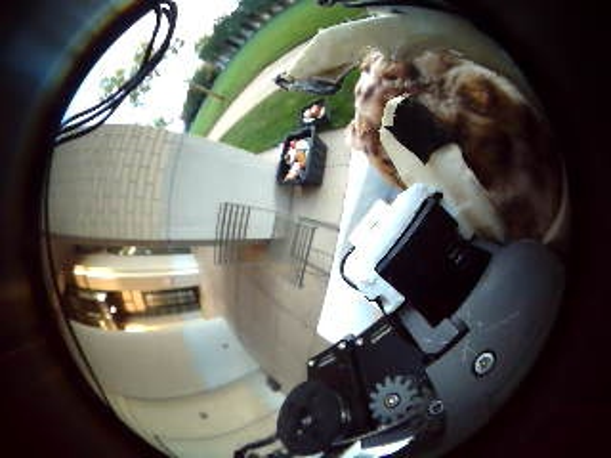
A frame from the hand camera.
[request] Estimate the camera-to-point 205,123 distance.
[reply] 4.1 m
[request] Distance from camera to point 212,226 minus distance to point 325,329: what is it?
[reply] 0.6 m
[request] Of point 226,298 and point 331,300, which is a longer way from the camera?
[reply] point 226,298
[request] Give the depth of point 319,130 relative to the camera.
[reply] 1.4 m
